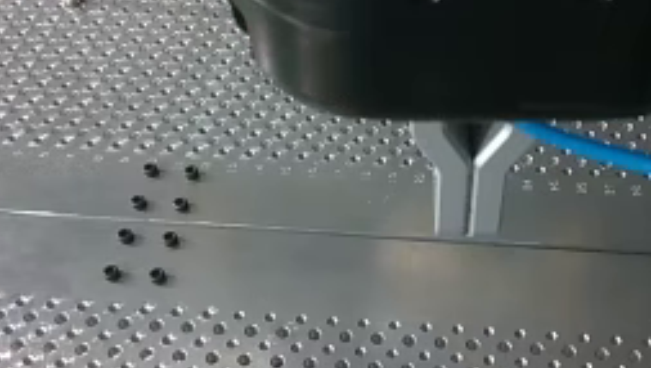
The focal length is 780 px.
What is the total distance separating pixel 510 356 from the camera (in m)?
0.48

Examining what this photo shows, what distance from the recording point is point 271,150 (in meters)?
0.60

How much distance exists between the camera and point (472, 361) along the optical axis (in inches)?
18.78

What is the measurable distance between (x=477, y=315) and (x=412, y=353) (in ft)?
0.16

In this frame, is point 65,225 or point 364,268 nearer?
point 364,268

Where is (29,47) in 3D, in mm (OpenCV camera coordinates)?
(-248, -115, 693)

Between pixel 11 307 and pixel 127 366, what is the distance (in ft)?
0.30

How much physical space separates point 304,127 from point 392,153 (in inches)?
2.88

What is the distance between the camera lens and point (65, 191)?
0.59 m

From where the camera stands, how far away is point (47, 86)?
2.164 ft

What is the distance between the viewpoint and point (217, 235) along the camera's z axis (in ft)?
1.81

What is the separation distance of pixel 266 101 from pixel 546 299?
0.27 metres

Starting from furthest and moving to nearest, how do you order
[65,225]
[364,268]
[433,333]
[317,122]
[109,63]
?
[109,63] > [317,122] > [65,225] > [364,268] > [433,333]

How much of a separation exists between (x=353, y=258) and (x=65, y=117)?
0.26 metres

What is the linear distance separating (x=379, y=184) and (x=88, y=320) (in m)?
0.21

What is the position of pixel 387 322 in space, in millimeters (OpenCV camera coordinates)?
(39, 89, 498)

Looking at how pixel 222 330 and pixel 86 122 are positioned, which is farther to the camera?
pixel 86 122

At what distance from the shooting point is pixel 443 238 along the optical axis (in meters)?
0.53

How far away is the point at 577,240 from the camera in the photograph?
52.9 centimetres

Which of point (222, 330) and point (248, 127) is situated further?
point (248, 127)

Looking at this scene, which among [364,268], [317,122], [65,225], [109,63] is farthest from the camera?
[109,63]

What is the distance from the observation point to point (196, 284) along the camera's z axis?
20.76 inches

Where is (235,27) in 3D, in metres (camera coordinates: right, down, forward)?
(-0.078, -0.138, 0.697)
